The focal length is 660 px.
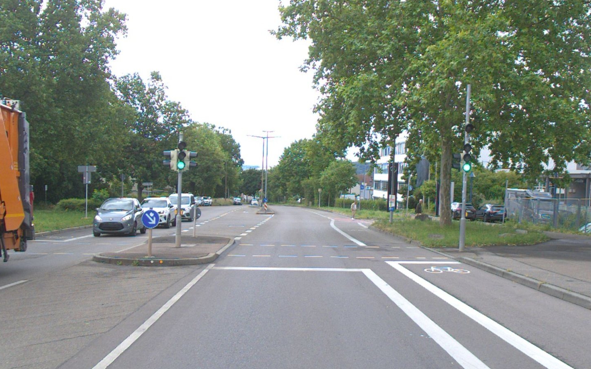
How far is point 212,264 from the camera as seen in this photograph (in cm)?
1509

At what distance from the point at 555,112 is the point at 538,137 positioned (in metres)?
2.35

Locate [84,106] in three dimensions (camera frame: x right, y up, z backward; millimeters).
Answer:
(-13592, 4808, -43030)

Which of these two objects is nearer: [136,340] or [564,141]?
[136,340]

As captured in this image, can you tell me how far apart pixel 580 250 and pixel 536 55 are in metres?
10.1

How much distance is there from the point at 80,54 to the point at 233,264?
2880cm

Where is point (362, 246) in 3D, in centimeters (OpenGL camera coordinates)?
(216, -191, -2120)

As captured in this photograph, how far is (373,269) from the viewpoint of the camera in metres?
14.6

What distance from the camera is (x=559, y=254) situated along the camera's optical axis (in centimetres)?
1835

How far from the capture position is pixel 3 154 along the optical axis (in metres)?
12.5

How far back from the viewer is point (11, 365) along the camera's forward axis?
616 cm

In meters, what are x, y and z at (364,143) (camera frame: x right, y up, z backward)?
(3.64, 2.06, -34.70)

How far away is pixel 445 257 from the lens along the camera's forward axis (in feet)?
58.7

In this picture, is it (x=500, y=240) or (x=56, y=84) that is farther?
(x=56, y=84)

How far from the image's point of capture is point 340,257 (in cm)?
1727

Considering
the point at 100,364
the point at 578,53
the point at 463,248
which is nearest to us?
the point at 100,364

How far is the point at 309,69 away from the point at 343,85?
165 cm

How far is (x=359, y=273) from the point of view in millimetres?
13772

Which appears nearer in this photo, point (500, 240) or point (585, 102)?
point (500, 240)

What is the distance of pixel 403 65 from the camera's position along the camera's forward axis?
81.6ft

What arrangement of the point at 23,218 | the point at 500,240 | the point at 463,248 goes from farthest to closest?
1. the point at 500,240
2. the point at 463,248
3. the point at 23,218

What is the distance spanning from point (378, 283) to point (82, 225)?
22860mm

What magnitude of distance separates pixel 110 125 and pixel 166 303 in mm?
34045
